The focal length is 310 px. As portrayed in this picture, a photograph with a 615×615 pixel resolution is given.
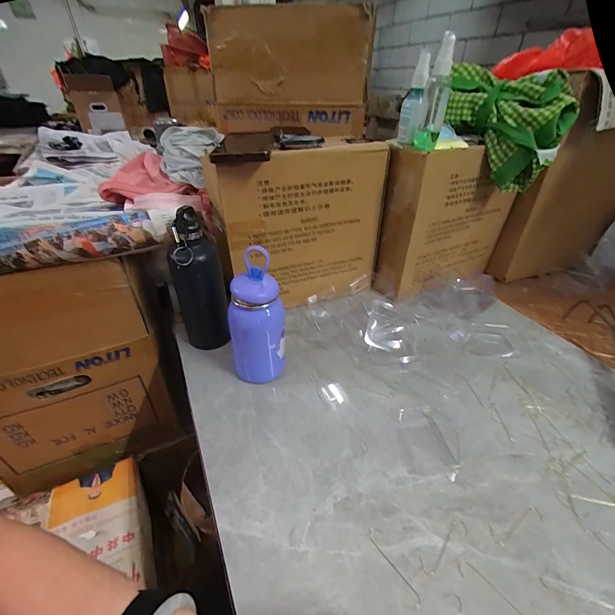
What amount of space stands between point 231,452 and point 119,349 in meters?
0.310

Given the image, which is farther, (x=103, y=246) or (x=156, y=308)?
(x=156, y=308)

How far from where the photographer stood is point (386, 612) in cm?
26.0

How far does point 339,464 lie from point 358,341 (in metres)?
0.213

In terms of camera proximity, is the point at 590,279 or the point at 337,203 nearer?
the point at 337,203

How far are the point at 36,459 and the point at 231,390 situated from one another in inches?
18.30

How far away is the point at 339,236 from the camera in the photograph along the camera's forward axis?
0.561m

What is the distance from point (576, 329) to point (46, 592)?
2.617 ft

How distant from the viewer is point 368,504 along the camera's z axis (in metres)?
0.327

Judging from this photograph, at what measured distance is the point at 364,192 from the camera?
523 millimetres

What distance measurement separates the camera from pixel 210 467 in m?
0.359

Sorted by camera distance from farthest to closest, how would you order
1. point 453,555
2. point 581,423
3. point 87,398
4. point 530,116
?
point 87,398 > point 530,116 > point 581,423 > point 453,555

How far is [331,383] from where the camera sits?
45.4 cm

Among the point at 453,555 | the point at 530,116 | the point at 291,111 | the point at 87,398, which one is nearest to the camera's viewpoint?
the point at 453,555

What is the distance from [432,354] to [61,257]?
1.800ft

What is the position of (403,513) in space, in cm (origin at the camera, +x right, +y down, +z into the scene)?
(9.7, 21.0, 32.0)

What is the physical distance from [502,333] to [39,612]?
2.129 ft

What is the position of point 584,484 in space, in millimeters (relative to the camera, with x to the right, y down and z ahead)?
(306, 196, 348)

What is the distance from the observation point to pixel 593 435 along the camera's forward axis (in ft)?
1.311

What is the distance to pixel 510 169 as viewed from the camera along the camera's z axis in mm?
517

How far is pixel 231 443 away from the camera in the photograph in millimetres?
383

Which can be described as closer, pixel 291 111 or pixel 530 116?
pixel 530 116

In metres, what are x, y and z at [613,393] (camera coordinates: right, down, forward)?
(0.442, 0.124, 0.455)
